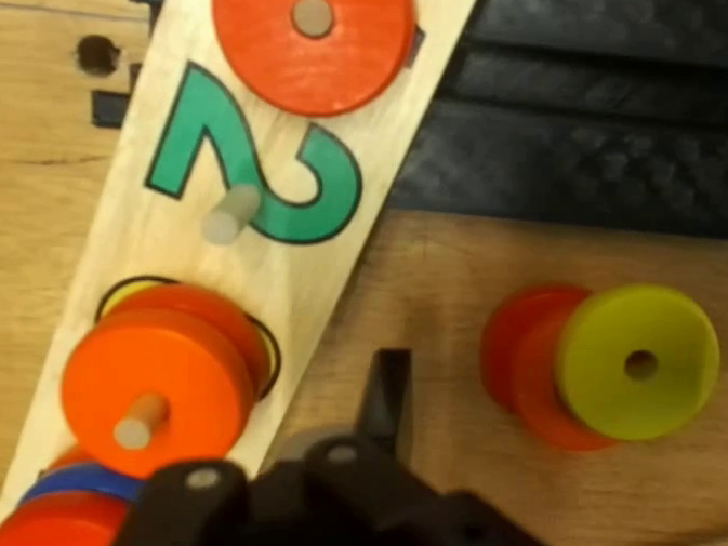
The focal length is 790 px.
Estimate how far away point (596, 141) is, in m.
0.18
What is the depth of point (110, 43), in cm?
18.0
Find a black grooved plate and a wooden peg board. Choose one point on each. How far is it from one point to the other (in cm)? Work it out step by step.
Black grooved plate: pixel (660, 8), depth ≈ 17.0 cm
Wooden peg board: pixel (303, 277), depth ≈ 17.0 cm
Difference in the image plane ≈ 9.6 cm
Depth difference = 17.0 - 17.0 = 0.0 cm
Total distance = √(difference in the image plane² + depth difference²) = √(9.6² + 0.0²) = 9.6 cm
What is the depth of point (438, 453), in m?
0.21
